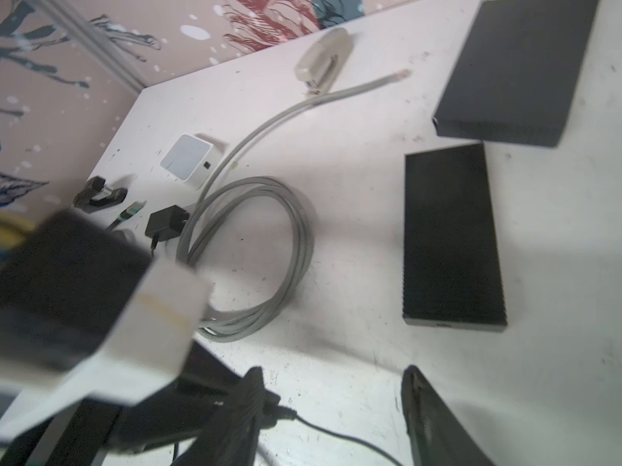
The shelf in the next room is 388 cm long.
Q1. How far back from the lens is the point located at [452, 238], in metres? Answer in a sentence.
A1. In this image, the depth of the point located at [452, 238] is roughly 0.190 m.

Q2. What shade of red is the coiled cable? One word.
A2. Grey

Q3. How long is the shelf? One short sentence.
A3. The shelf is 388 cm long.

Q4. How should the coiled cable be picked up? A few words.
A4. Grip the whole coil together

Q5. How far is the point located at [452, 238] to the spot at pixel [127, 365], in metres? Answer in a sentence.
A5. The vector from the point located at [452, 238] to the spot at pixel [127, 365] has a length of 0.197 m.

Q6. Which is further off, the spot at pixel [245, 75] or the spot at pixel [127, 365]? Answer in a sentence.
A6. When the spot at pixel [245, 75] and the spot at pixel [127, 365] are compared by camera distance, the farther is the spot at pixel [245, 75].

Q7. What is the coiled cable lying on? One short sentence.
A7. The coiled cable is lying on a white surface.

